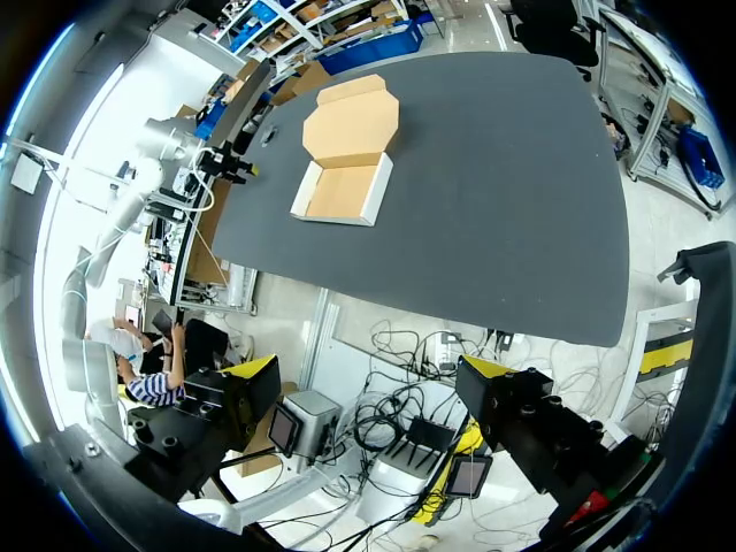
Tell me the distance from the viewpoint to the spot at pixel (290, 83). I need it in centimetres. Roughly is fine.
177 cm
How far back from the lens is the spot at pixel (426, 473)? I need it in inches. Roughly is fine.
27 in
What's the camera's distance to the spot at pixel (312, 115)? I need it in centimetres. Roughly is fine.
48 cm
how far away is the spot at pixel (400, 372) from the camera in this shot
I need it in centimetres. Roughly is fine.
103 cm
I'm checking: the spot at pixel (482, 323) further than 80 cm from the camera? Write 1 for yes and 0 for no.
0
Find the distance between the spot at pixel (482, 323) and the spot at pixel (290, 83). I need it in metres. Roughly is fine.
2.67 m
